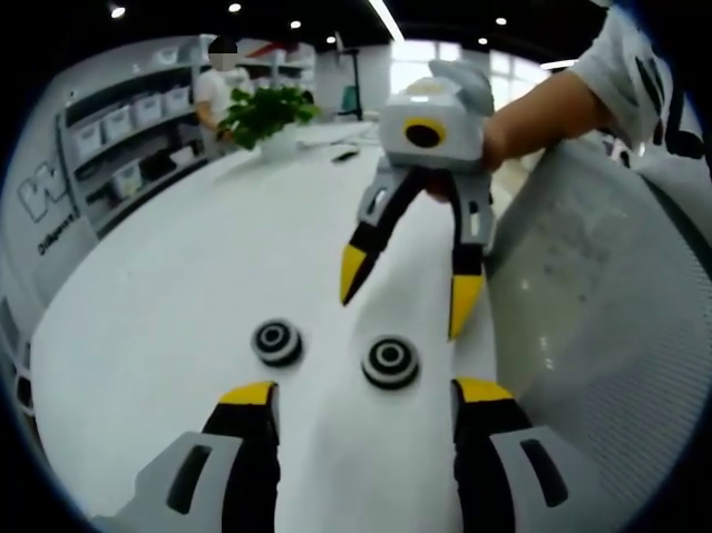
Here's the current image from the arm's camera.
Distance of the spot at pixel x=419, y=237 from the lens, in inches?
The depth is 12.3 inches.

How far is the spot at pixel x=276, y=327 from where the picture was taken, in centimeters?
Estimated at 18.6 centimeters.

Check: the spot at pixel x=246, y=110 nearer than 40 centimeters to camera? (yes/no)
no

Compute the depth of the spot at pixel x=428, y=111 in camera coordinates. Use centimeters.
11.4 centimeters from the camera.

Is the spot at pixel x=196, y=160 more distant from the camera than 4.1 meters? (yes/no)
no

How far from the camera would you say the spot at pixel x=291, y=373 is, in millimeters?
Approximately 174 millimeters.

